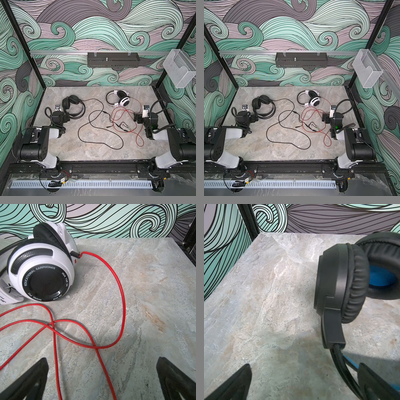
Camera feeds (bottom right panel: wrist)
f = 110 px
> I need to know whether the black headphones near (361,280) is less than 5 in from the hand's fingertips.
yep
